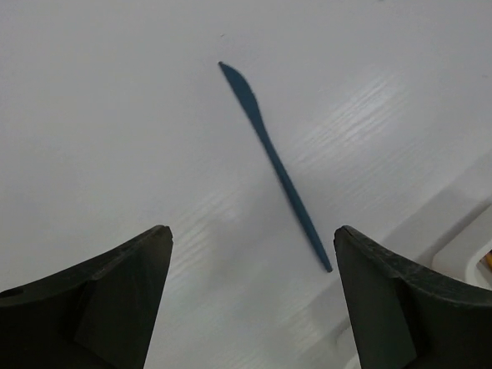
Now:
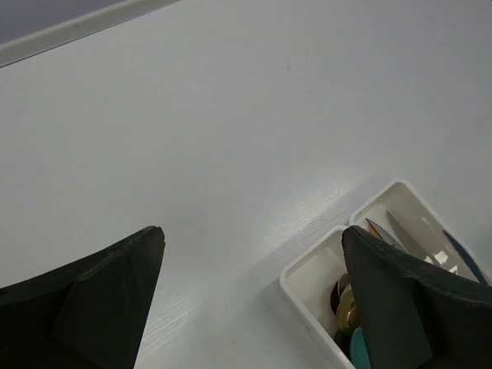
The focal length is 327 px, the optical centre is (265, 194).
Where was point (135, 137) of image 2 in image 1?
[104, 107]
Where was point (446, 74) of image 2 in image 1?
out of view
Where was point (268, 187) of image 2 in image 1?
[322, 181]
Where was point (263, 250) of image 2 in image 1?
[314, 284]
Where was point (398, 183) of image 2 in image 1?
out of view
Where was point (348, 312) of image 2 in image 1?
out of view
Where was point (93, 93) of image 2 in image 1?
[28, 30]
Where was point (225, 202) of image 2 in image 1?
[253, 210]
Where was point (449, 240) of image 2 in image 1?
out of view
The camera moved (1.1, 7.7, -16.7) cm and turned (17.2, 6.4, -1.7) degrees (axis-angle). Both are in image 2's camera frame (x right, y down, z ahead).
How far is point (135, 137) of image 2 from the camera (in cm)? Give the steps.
In image 1: (104, 107)
Lens distortion: small
Without the rotation = (104, 107) rotated by (-17.2, -6.4, 1.7) degrees = (64, 200)
Parallax in x = 64 − 135 = -71 px
Pixels from centre = 64 − 265 = -201 px
Depth = (focal length × move right − pixels from centre × move ahead) / parallax = (327 × 1.1 − (-201) × (-16.7)) / (-71) = (359.7 − 3356.7) / (-71) = -2997 / (-71) = 42.2 cm
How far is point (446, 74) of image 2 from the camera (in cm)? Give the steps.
In image 1: out of view, so can't triangulate
Depth by eye ≈ 53.5 cm
